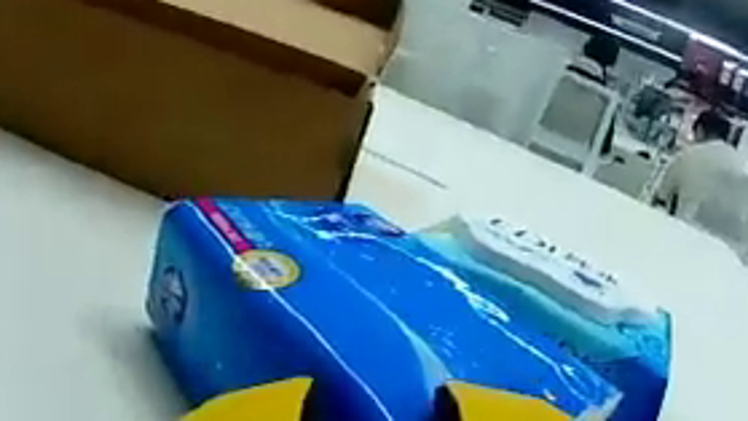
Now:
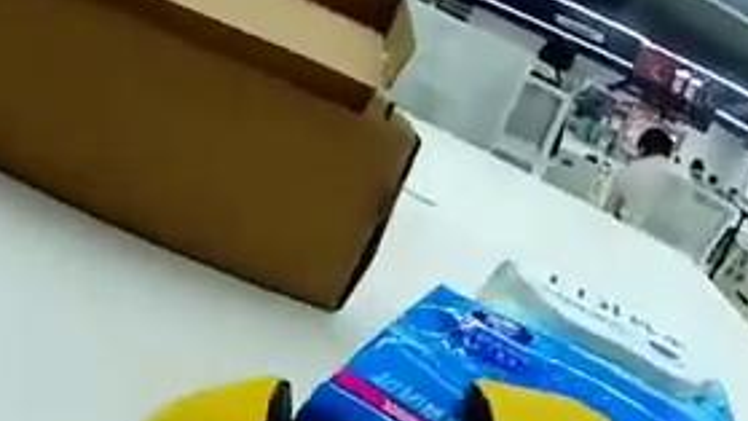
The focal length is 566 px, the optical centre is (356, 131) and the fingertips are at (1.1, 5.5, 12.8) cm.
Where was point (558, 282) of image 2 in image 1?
[500, 224]
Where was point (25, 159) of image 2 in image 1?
[69, 140]
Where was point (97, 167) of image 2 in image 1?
[126, 142]
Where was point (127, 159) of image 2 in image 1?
[148, 133]
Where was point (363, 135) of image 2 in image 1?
[340, 107]
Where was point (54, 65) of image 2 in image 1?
[87, 60]
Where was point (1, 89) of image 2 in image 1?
[47, 84]
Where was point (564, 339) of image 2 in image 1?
[485, 266]
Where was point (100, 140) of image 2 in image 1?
[126, 119]
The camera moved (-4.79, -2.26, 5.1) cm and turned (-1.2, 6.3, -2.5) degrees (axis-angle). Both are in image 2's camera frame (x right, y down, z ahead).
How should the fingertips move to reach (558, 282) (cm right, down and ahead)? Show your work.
In image 1: (500, 224)
Lens distortion: too large to triangulate
Depth ≈ 23.7 cm
Right of the camera ≈ 9.1 cm
Down from the camera ≈ 6.8 cm
From the fingertips = (right, down, depth) - fingertips = (9.1, 6.8, 23.7) - (1.1, 5.5, 12.8) = (8.0, 1.3, 10.9) cm
Between the fingers? no
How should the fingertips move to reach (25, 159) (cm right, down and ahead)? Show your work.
In image 1: (69, 140)
Lens distortion: too large to triangulate
Depth ≈ 23.0 cm
Right of the camera ≈ -15.4 cm
Down from the camera ≈ 1.3 cm
From the fingertips = (right, down, depth) - fingertips = (-15.4, 1.3, 23.0) - (1.1, 5.5, 12.8) = (-16.5, -4.2, 10.2) cm
Between the fingers? no
